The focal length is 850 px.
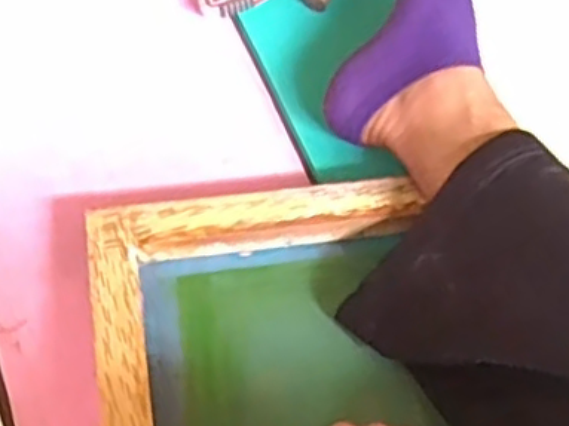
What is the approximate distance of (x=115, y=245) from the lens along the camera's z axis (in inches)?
24.25

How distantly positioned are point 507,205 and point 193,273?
0.235m

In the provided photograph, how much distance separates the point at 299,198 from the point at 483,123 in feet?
0.479

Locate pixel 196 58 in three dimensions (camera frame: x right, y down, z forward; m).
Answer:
(-0.077, -0.136, 0.742)

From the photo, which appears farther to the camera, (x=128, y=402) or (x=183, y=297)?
(x=183, y=297)

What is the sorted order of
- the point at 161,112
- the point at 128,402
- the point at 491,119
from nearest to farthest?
the point at 128,402 < the point at 491,119 < the point at 161,112

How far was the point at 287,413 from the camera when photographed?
1.953ft

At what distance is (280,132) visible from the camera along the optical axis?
28.11 inches

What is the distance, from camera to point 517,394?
54.5 cm

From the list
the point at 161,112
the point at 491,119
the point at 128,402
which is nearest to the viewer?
the point at 128,402

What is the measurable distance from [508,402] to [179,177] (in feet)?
1.008

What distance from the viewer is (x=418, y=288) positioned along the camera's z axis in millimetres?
600

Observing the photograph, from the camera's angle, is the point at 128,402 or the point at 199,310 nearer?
the point at 128,402

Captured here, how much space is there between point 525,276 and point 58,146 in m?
0.373

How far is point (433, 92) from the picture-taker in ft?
2.117

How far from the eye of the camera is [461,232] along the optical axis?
1.942 ft

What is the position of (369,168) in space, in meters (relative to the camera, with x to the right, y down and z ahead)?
(0.067, -0.036, 0.682)

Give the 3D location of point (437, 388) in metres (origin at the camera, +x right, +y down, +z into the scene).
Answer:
(0.104, 0.120, 0.594)

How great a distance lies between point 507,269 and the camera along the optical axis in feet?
1.889

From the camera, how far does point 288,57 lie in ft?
2.434

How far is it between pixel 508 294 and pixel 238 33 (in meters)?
0.337

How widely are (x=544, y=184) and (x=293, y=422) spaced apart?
23.6cm
